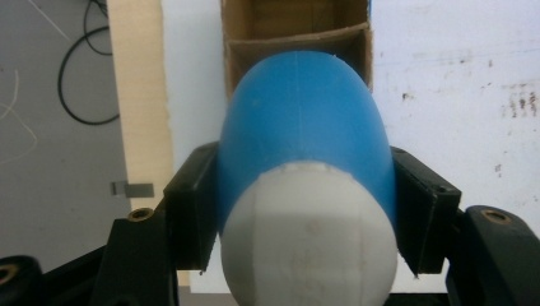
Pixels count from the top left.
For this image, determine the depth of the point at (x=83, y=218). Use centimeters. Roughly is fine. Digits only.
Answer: 111
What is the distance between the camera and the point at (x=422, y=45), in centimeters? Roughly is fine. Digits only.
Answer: 33
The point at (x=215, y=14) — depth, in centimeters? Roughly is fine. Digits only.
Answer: 35
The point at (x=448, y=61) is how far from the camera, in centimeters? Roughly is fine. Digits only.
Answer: 33
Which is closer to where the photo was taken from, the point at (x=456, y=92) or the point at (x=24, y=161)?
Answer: point at (x=456, y=92)
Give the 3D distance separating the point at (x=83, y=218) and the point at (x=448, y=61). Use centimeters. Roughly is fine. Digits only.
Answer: 130
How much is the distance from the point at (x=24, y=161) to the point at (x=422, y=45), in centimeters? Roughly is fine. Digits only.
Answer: 141
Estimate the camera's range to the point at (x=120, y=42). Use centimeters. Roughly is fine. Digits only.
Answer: 38
